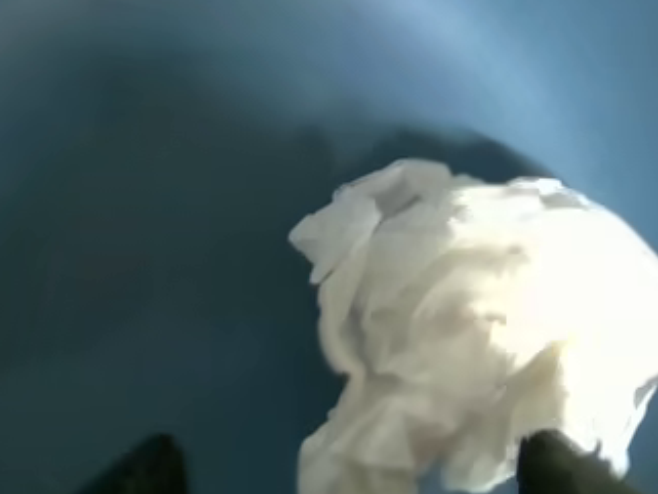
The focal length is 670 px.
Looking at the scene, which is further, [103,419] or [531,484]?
[103,419]

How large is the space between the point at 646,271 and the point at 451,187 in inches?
1.25

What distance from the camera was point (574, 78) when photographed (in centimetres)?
12.1

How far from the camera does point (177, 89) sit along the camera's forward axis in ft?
0.416

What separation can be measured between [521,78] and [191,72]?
63 millimetres

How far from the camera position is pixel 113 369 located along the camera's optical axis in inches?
4.72

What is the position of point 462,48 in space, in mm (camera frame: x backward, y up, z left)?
(-127, 38, -26)

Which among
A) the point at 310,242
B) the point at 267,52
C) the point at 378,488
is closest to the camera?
the point at 378,488

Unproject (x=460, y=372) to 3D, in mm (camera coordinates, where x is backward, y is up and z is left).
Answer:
(-89, -17, -17)

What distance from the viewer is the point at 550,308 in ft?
0.303

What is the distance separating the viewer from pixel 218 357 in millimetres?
123

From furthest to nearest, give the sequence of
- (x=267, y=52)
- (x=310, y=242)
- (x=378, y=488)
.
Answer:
(x=267, y=52) → (x=310, y=242) → (x=378, y=488)

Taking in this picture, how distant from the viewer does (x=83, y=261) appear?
0.122 meters

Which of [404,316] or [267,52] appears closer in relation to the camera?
[404,316]

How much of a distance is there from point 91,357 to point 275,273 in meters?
0.036

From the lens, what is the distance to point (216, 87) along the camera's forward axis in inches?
5.02

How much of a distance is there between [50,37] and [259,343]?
0.068m

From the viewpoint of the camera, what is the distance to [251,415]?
122 mm

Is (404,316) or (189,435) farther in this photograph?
(189,435)

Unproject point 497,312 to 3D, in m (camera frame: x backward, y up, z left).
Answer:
(-0.090, -0.009, -0.023)

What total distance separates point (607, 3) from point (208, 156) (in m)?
0.077

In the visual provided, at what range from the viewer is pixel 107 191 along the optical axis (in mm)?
125
